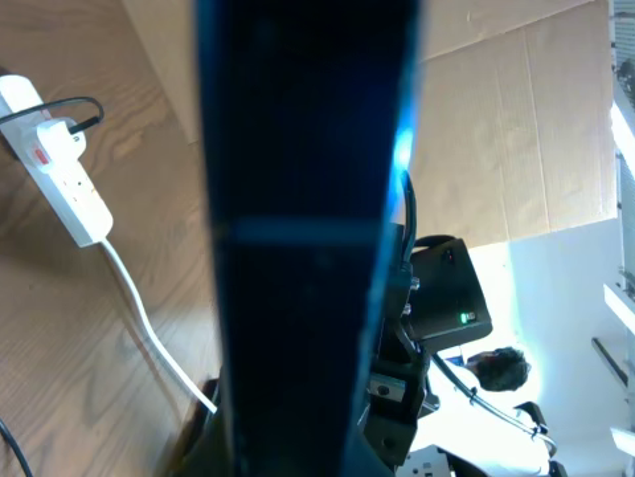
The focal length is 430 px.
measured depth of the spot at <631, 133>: 316.2 centimeters
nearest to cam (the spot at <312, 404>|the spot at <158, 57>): the spot at <312, 404>
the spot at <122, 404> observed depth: 51.6 centimeters
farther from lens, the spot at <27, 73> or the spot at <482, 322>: the spot at <27, 73>
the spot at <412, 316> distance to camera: 27.4 centimeters
